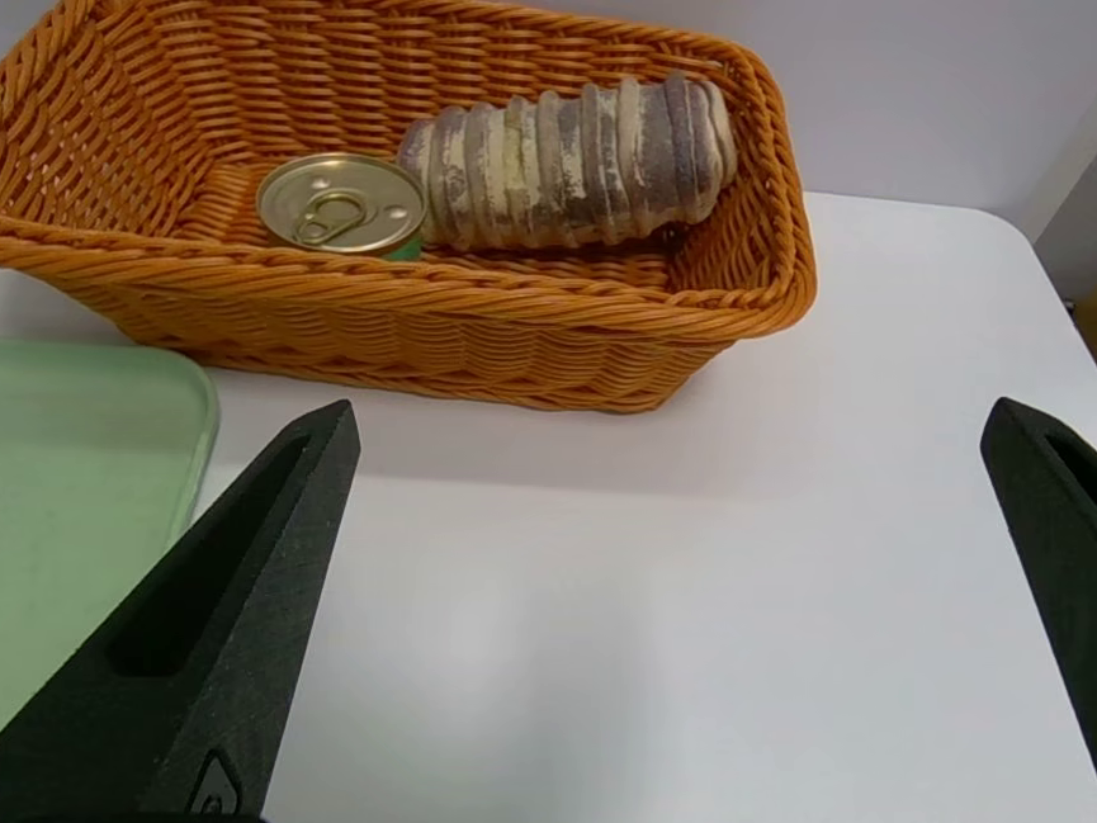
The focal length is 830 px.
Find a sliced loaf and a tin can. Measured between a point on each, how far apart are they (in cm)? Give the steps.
Sliced loaf: at (571, 159), depth ~ 34.8 cm
Tin can: at (340, 203), depth ~ 34.0 cm
Difference in the image plane ~ 9.7 cm
Depth difference = 34.8 - 34.0 = 0.8 cm
Straight-line distance = sqrt(difference in the image plane**2 + depth difference**2) = sqrt(9.7**2 + 0.8**2) = 9.7 cm
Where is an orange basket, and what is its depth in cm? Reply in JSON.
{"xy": [387, 317], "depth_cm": 28.8}
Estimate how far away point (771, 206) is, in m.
0.316
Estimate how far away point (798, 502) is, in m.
0.348
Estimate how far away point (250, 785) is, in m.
0.087
